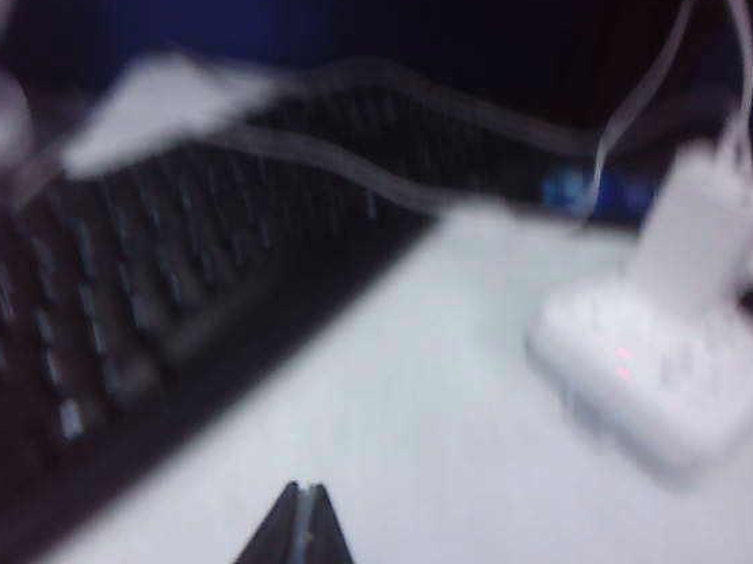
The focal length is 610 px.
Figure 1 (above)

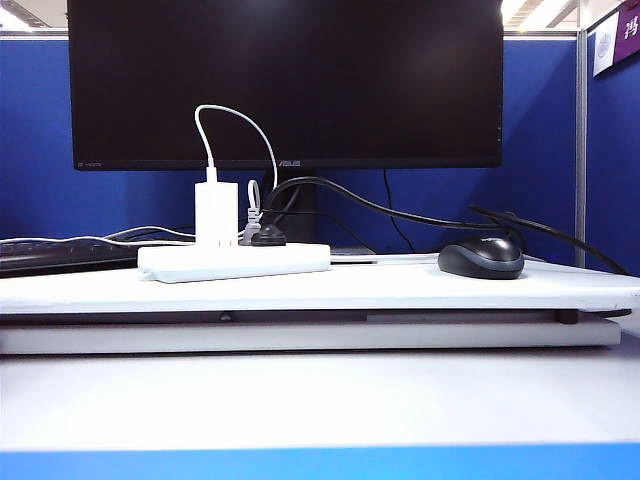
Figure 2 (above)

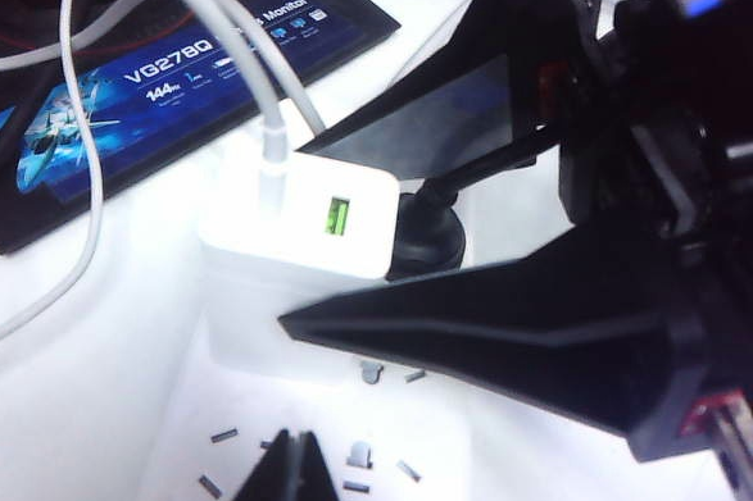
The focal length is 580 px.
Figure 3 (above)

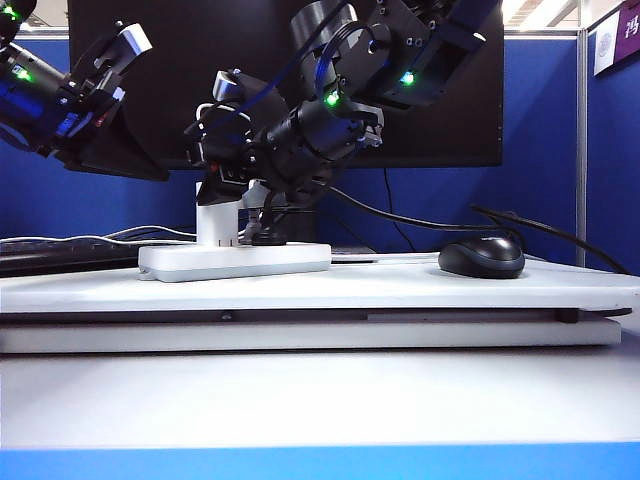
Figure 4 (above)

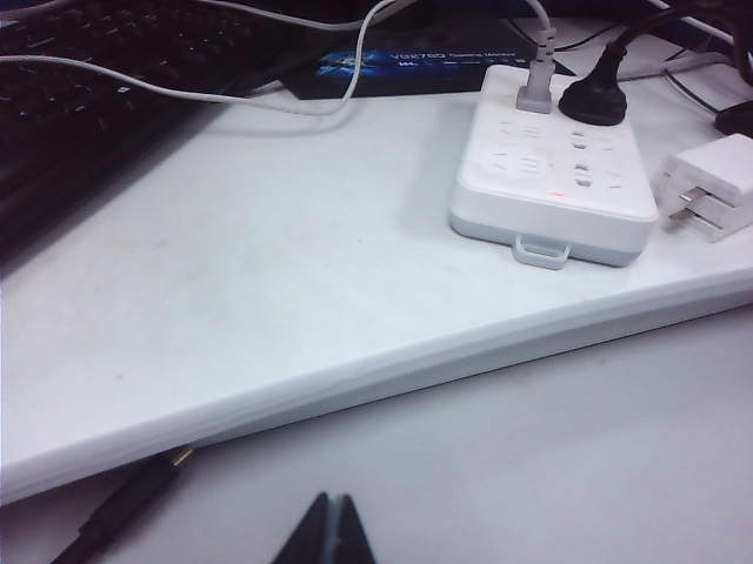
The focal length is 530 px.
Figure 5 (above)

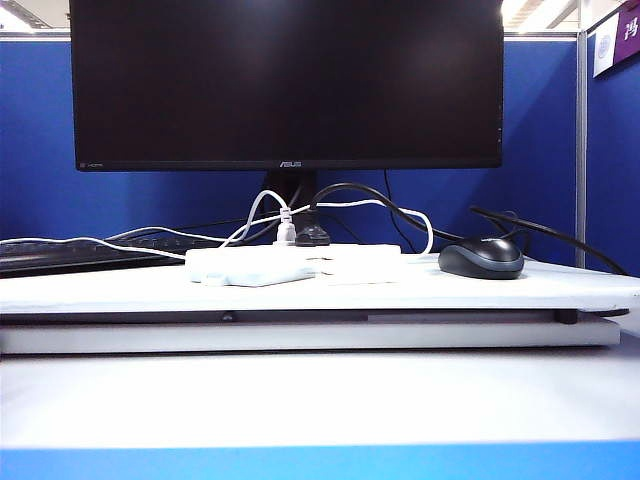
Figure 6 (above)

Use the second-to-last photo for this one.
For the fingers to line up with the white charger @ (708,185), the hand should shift 16.5 cm to the right.
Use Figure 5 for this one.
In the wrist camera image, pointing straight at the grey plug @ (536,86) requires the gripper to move up.
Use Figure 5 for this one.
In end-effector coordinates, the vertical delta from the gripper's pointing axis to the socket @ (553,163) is 0.4 cm up.
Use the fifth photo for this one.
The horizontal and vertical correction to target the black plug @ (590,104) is 12.1 cm to the right and 2.1 cm up.
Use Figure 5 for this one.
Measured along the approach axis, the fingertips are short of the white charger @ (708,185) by 19.1 cm.
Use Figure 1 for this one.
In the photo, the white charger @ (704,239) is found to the right of the gripper.
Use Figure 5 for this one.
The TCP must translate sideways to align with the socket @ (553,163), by 8.8 cm to the right.
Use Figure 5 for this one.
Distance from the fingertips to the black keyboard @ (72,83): 26.6 cm.
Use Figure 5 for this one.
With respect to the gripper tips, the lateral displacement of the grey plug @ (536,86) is 9.3 cm to the right.
